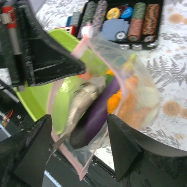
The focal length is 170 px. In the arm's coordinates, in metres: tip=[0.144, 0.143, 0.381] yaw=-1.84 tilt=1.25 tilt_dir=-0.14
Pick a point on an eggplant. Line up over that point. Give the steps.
Eggplant: pixel (96, 113)
Where the gripper would land: (129, 144)
Error right in the picture ≈ -0.022 m
Error up in the picture ≈ 0.036 m
Picture right, in the arm's axes = (cos(yaw), sin(yaw)) = (cos(-1.84), sin(-1.84)) = (-0.266, -0.964)
Picture up, in the arm's axes = (-sin(yaw), cos(yaw)) = (0.964, -0.266)
Move = error right * picture right + error up * picture up = -0.022 * (-0.266, -0.964) + 0.036 * (0.964, -0.266) = (0.041, 0.012) m
Goal = tip + move = (0.144, 0.143) + (0.041, 0.012) = (0.185, 0.155) m
Length of the move = sqrt(0.041^2 + 0.012^2) = 0.043 m
Already lined up (within 0.02 m)? 0.043 >= 0.02, so no
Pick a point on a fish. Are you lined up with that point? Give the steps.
Fish: pixel (81, 103)
Where the gripper would land: (129, 144)
Error right in the picture ≈ -0.042 m
Error up in the picture ≈ 0.050 m
Picture right, in the arm's axes = (cos(yaw), sin(yaw)) = (cos(-1.84), sin(-1.84)) = (-0.266, -0.964)
Picture up, in the arm's axes = (-sin(yaw), cos(yaw)) = (0.964, -0.266)
Move = error right * picture right + error up * picture up = -0.042 * (-0.266, -0.964) + 0.050 * (0.964, -0.266) = (0.059, 0.027) m
Goal = tip + move = (0.144, 0.143) + (0.059, 0.027) = (0.203, 0.170) m
Length of the move = sqrt(0.059^2 + 0.027^2) = 0.065 m
Lined up (within 0.02 m)? 0.065 >= 0.02, so no
